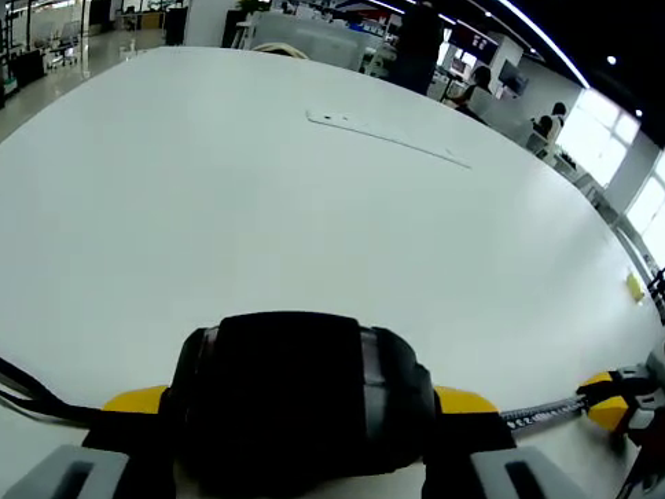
Question: Estimate the distance between the camera and the spot at (254, 65).
Answer: 58.0 centimetres

Question: i need the depth for the spot at (220, 260)
Answer: 17.2 centimetres

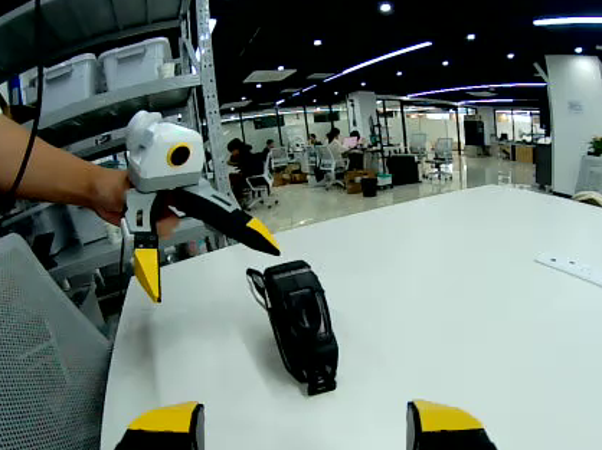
Question: Estimate the distance between the camera and the spot at (179, 355).
Answer: 28.0 centimetres

Question: i need the depth for the spot at (367, 347)
Answer: 25.9 centimetres

